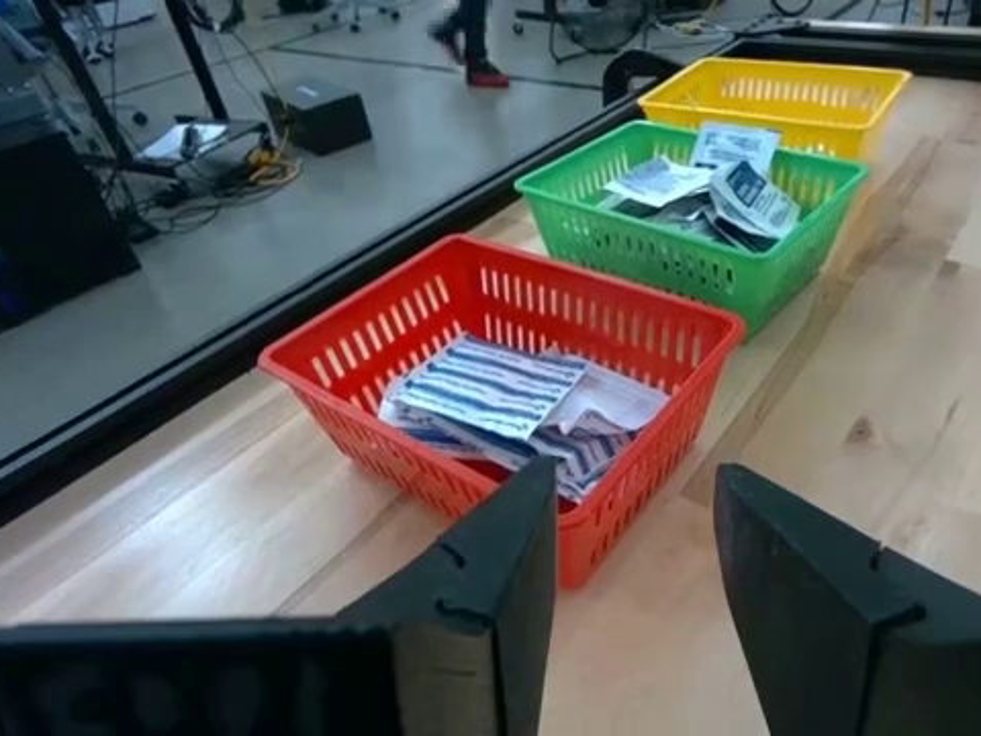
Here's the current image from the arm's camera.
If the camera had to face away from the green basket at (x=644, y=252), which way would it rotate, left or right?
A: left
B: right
A

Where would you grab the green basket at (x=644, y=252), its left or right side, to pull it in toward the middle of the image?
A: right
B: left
B

